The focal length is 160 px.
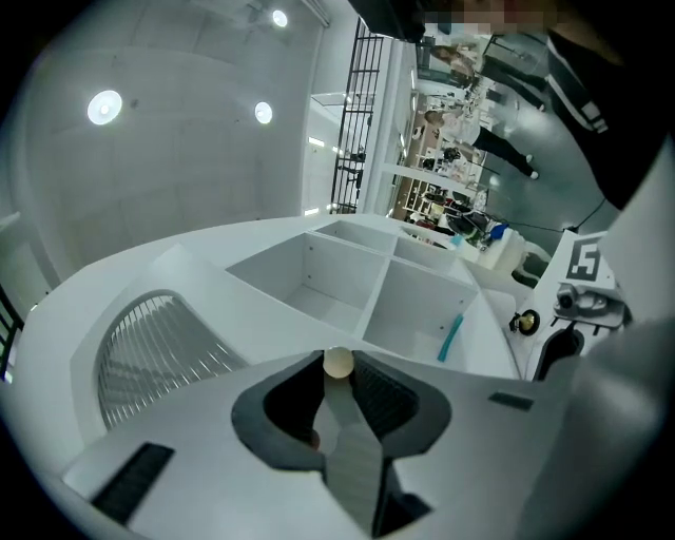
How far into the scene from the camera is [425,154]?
3.787 meters

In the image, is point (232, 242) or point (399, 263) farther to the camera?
point (232, 242)

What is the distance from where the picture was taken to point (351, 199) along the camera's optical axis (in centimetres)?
508.2

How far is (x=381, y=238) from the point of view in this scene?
29.52 inches

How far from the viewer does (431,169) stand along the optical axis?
3.531m

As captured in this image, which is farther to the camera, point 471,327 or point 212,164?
point 212,164

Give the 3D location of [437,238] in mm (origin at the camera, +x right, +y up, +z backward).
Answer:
(1208, 400, -1722)

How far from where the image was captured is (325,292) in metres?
0.659

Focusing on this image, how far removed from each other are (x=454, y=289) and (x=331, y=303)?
17.25 inches

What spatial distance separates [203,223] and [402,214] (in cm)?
714.6

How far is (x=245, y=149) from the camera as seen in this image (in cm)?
342.3

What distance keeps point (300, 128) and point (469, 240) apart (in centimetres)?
555.6

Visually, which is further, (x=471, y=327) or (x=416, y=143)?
(x=416, y=143)

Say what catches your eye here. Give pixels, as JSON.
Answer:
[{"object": "ribbed panel", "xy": [159, 347]}, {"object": "knob", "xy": [339, 362]}]

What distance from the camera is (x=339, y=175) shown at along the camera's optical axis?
4866 millimetres

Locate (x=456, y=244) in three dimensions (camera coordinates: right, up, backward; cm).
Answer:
(135.6, 31.7, -155.7)

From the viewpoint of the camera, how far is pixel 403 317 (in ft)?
1.832

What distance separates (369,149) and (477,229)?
3911 millimetres
